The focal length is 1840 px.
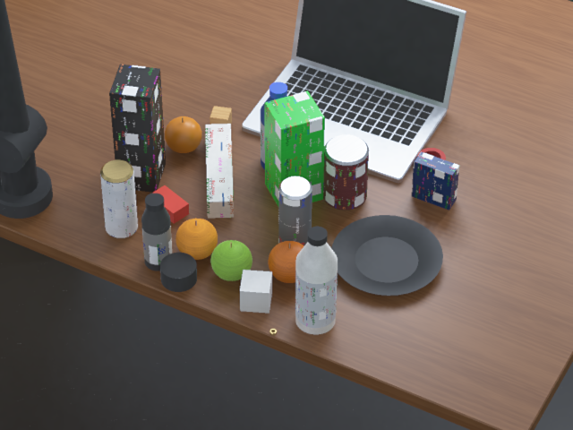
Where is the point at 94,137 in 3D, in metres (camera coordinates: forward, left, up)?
(3.188, 0.333, 0.134)

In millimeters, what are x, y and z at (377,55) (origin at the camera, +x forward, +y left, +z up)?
(3241, -160, 281)

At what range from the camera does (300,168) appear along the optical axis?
3.01 m

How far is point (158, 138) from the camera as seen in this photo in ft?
9.99

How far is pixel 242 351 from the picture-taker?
13.280ft

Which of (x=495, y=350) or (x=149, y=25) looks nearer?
(x=495, y=350)

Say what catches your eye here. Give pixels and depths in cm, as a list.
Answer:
- bottle [156,231]: 289.8 cm
- can [119,199]: 294.5 cm

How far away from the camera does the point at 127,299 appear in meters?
4.16

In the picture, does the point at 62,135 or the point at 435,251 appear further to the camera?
the point at 62,135

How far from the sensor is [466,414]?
9.031ft

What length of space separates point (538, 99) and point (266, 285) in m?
0.69

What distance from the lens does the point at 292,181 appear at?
2917 mm

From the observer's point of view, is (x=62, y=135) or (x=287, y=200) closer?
(x=287, y=200)

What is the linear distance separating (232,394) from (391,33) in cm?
107.2

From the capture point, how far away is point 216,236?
9.706ft

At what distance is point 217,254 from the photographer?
2915mm

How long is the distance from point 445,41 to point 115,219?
65.9 centimetres

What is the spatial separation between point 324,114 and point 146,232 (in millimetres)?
468
